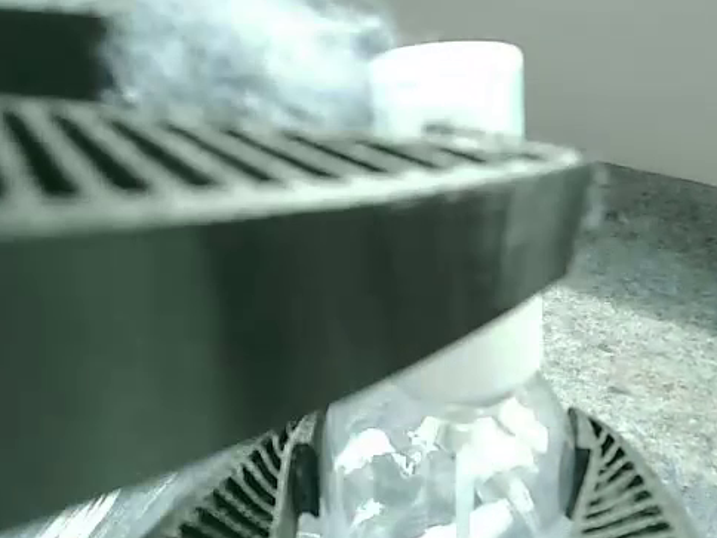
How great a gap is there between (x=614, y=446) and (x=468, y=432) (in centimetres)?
2.6

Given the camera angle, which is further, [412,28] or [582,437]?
[412,28]

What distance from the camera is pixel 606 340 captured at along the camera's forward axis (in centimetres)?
30.6

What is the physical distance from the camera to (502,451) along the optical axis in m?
0.10

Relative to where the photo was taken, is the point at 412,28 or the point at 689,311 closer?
the point at 689,311

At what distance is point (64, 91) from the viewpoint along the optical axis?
89 millimetres

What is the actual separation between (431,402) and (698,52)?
37.7 cm

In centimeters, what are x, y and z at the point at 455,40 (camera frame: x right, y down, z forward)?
(6.9, -16.1, 47.4)

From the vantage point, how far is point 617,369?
0.29m

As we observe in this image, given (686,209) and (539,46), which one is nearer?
(686,209)

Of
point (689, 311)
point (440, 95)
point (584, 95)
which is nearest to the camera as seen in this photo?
point (440, 95)

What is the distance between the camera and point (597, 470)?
103mm

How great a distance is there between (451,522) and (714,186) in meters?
0.39

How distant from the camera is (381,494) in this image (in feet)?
0.36

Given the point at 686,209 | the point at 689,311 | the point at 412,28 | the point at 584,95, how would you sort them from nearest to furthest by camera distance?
1. the point at 689,311
2. the point at 686,209
3. the point at 584,95
4. the point at 412,28

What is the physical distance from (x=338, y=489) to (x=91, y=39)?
0.08 metres

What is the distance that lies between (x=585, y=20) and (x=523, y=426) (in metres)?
0.38

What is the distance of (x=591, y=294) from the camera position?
13.19 inches

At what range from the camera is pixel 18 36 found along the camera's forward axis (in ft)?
0.28

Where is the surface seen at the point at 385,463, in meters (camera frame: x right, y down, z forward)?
(0.004, 0.032, 0.109)

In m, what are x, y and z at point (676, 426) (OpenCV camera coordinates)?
(0.130, 0.064, 0.262)

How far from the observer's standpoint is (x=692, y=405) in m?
0.27

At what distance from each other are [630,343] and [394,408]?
0.757 ft
